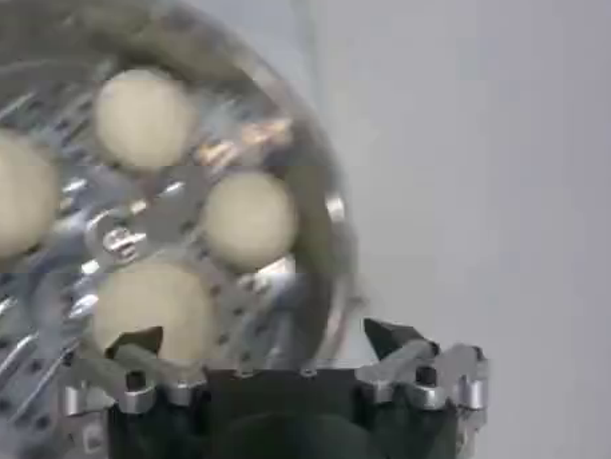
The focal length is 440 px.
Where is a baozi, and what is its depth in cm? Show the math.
Position in the image: (250, 218)
Endpoints: (228, 177), (271, 262)
Span in pixels = sqrt((271 - 228)**2 + (262 - 177)**2) = 95 px
True span ~ 7.2 cm
Distance = focal length * true span / span in pixels = 440 * 7.2 / 95 = 33.3 cm
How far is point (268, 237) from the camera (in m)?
0.328
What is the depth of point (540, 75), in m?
0.402
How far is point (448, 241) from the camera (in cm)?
47.4
